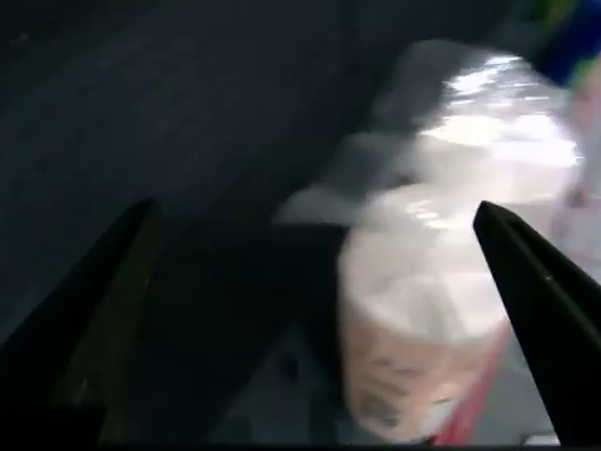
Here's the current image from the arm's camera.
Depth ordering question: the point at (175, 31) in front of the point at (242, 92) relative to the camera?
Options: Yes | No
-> Yes
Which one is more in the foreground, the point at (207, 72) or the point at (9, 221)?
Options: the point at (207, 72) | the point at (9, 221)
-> the point at (9, 221)
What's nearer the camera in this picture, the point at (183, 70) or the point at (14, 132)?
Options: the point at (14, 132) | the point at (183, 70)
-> the point at (14, 132)
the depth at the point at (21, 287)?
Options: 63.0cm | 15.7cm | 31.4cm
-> 31.4cm
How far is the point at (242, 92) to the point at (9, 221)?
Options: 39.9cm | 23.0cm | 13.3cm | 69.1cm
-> 23.0cm
